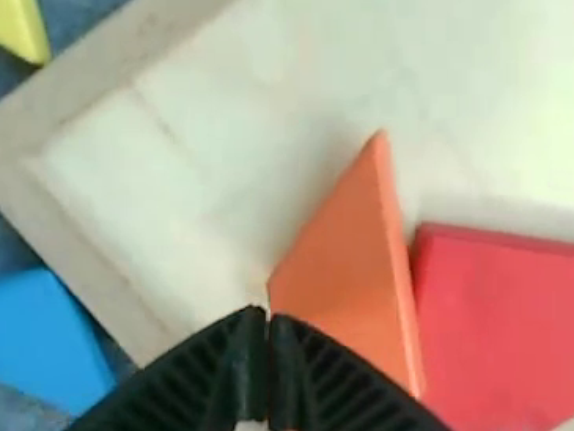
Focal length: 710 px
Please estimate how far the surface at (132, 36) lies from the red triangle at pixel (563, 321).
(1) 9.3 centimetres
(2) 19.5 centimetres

1

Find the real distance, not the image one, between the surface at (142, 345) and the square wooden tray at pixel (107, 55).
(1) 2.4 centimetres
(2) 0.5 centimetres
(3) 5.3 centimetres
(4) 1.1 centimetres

3

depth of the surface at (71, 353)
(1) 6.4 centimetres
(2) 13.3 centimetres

2

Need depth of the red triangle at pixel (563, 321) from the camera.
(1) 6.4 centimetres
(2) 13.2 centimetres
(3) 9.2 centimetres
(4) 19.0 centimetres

2

